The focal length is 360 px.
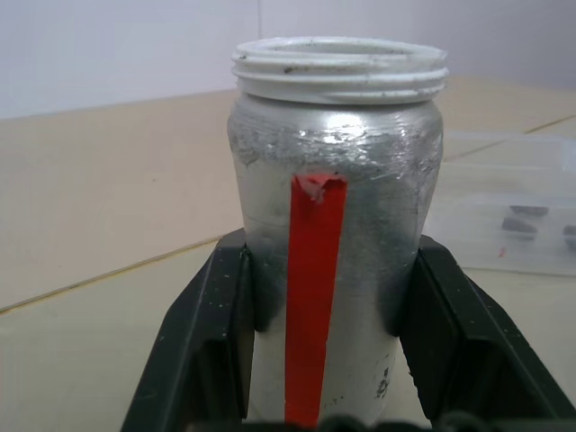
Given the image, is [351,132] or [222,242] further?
[222,242]

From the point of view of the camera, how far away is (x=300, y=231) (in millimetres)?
62

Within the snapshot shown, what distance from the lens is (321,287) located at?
2.55 inches

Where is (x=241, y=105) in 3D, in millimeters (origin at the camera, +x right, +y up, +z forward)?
(-9, 21, 66)

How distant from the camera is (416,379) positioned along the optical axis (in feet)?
0.242

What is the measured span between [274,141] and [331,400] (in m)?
0.062

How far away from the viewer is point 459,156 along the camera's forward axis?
1.006ft

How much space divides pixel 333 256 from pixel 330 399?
0.041 metres

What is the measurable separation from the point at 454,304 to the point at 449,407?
20mm

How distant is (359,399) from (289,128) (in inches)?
2.60

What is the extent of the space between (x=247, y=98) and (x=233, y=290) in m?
0.036

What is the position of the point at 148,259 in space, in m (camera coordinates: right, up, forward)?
(-0.074, -0.022, 0.188)

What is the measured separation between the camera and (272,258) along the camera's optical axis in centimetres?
7.0

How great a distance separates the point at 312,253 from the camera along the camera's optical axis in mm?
63

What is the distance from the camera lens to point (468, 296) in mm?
64

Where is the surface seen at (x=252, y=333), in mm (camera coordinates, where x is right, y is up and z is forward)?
(-8, -26, 78)

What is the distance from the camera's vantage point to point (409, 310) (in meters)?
0.076

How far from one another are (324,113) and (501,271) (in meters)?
0.168

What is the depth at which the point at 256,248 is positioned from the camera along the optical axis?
73mm
